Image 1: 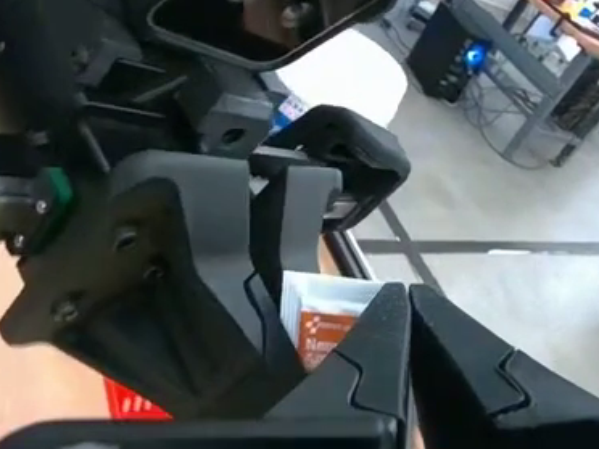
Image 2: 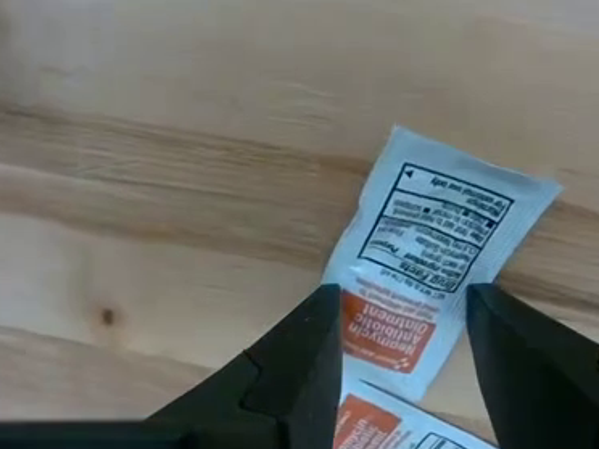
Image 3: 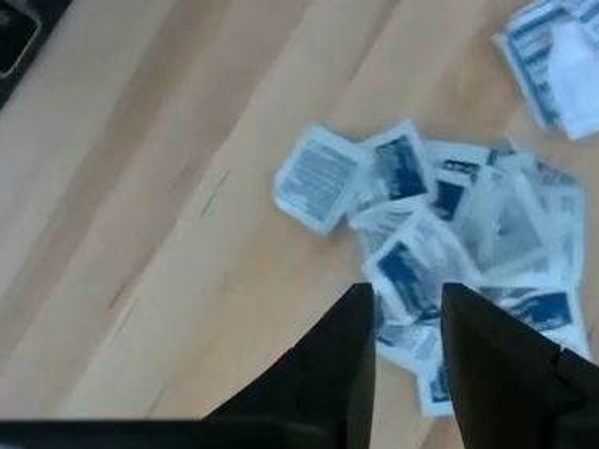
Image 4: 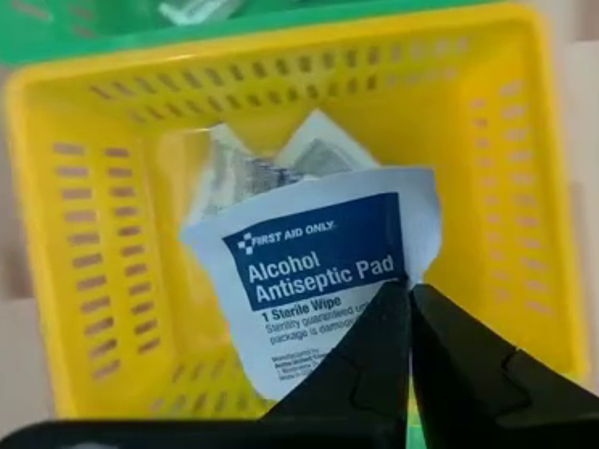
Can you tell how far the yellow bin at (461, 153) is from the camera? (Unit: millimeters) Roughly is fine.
195

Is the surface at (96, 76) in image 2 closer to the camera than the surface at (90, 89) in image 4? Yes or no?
Yes.

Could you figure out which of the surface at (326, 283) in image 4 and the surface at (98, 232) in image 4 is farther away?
surface at (98, 232) in image 4

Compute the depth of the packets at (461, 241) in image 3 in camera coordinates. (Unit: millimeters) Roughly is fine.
229

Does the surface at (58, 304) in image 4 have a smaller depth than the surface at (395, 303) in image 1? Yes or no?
No.

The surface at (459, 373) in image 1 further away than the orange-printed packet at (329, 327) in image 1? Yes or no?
No.

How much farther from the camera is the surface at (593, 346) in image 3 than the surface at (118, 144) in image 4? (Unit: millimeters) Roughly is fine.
49

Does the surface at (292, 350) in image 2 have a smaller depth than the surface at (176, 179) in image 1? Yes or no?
Yes.

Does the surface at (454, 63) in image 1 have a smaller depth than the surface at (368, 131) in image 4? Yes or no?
No.

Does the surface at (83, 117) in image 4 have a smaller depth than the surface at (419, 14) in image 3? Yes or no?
Yes.

